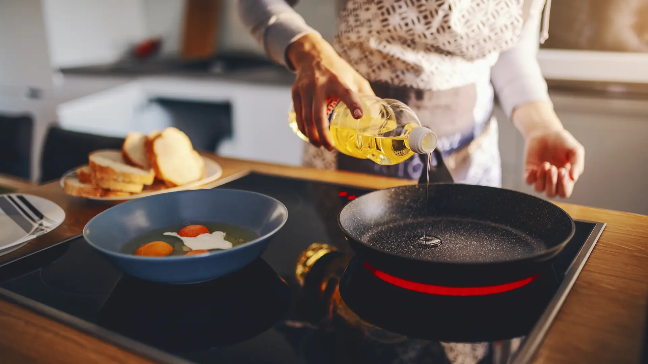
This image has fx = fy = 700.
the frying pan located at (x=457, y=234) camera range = 85.3 centimetres
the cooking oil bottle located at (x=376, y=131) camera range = 93.8 centimetres
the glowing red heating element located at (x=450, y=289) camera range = 71.3 centimetres
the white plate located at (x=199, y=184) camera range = 109.3 centimetres
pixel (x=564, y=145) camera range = 101.5 centimetres
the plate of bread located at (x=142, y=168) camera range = 110.4 centimetres
